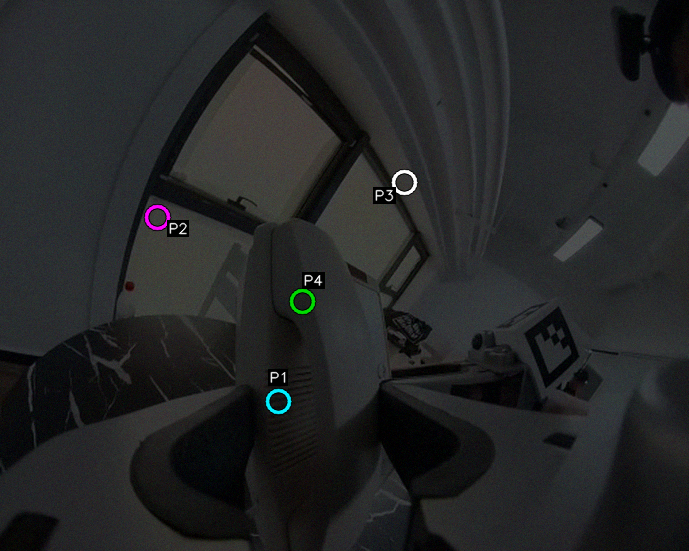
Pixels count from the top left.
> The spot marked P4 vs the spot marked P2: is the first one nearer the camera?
Yes.
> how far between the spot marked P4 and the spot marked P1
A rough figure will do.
About 2 inches.
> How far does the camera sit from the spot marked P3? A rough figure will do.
About 65 inches.
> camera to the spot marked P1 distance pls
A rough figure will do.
About 4 inches.
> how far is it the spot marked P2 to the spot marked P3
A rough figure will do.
About 68 inches.
